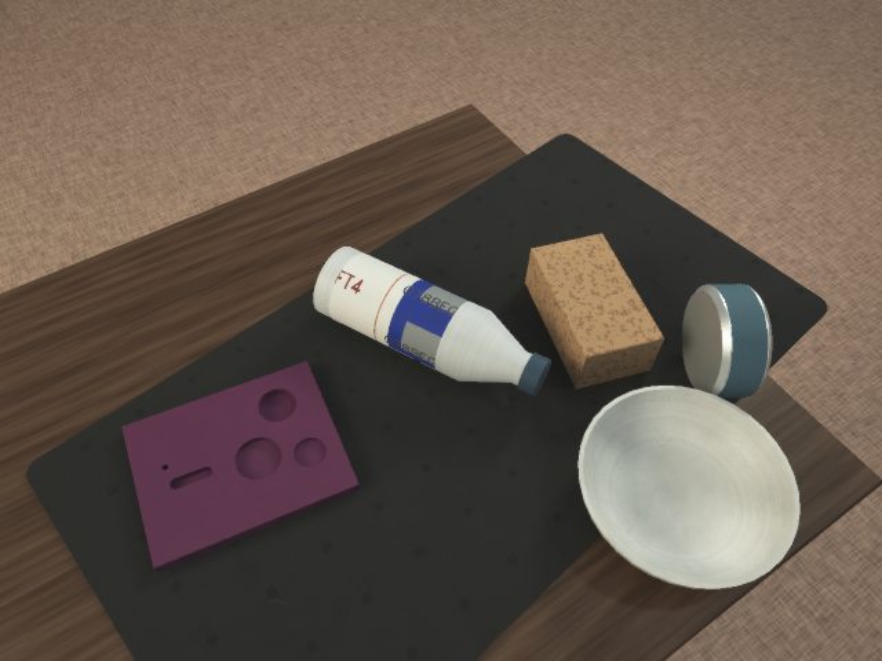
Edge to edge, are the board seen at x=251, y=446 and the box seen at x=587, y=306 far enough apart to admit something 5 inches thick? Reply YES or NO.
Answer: YES
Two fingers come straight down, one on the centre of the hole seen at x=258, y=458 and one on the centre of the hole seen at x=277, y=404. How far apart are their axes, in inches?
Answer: 2
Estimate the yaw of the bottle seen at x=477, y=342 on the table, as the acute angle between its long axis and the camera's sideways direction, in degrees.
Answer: 30
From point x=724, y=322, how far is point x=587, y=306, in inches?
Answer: 4
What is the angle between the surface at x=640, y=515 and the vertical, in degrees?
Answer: 90
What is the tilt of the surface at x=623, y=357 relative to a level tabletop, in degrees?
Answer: 90
